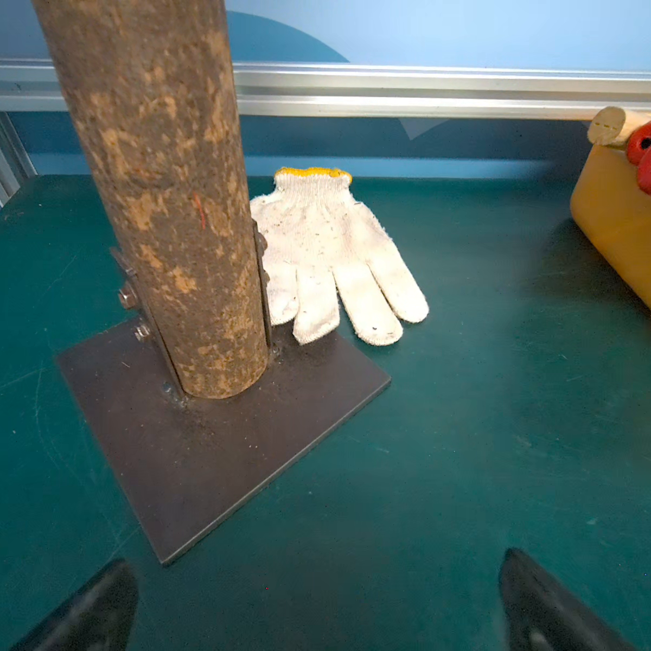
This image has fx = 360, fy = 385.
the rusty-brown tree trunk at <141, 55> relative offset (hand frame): 4.3 centimetres to the left, then 10.9 centimetres up, then 5.1 centimetres forward
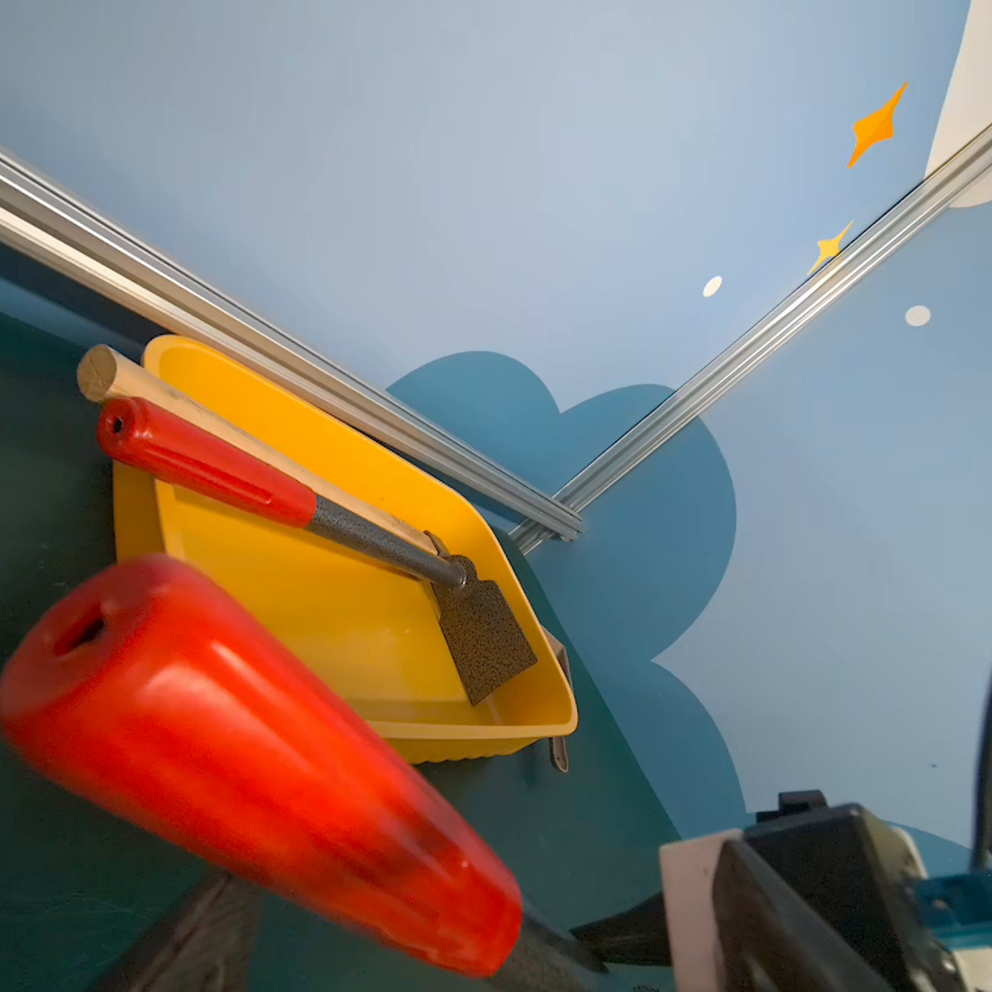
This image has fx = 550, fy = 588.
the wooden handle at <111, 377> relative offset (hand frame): 15.2 centimetres to the left, then 4.1 centimetres up, then 16.7 centimetres forward
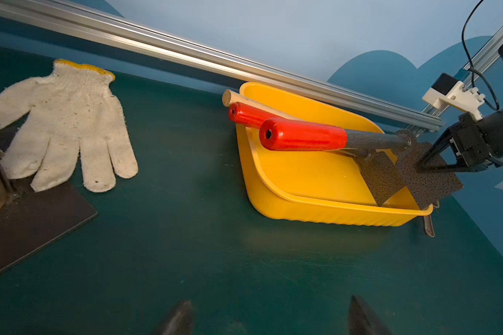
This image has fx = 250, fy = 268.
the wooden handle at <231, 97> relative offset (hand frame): 5.0 centimetres to the left, then 1.2 centimetres up, then 25.8 centimetres forward
